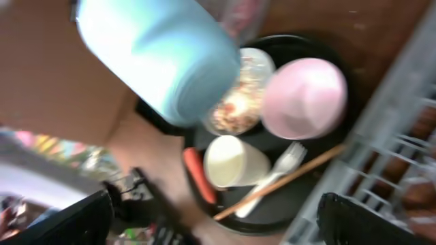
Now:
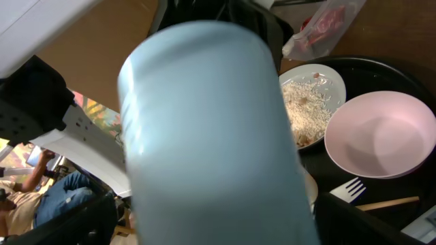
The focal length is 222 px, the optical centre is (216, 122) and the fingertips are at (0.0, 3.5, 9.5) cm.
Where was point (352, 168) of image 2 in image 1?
[291, 134]
